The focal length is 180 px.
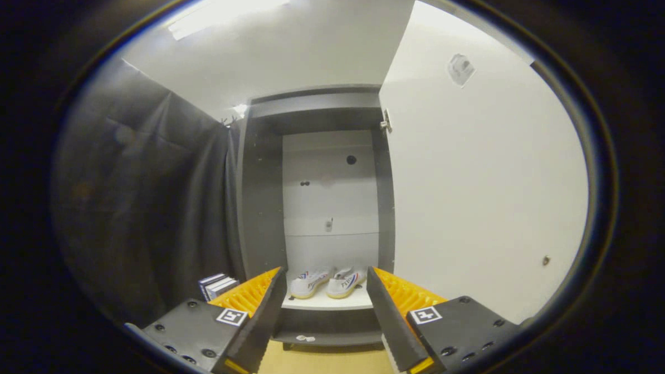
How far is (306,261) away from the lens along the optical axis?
62.2 centimetres

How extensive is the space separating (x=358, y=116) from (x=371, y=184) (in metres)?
0.280

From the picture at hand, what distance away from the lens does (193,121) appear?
2.504ft

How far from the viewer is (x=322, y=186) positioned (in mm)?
662

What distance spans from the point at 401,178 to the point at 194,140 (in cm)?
105.2

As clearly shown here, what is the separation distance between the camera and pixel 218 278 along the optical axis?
57.1 centimetres

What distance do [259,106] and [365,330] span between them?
85.0 cm

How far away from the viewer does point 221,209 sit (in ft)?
2.657

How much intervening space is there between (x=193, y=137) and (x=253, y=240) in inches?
33.68

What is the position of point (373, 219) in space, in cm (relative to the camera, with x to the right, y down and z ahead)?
(14.9, 13.1, 63.3)

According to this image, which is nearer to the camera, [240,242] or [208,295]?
[240,242]

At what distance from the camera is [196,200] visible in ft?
2.400

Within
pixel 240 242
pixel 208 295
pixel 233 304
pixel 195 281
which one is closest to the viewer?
pixel 233 304

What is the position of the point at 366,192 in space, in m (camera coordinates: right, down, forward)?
(0.122, 0.021, 0.652)

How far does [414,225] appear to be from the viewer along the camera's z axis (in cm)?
31.0

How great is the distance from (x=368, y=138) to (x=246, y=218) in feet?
1.789

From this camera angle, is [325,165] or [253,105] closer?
[253,105]

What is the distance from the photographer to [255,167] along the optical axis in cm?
45.2

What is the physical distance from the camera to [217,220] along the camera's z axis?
30.49 inches

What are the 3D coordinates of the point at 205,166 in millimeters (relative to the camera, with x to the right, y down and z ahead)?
(-683, -138, 807)

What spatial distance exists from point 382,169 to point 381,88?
11.06 inches

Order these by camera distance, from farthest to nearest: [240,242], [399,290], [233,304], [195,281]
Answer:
[195,281] → [240,242] → [399,290] → [233,304]

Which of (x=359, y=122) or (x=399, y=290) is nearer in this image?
(x=399, y=290)
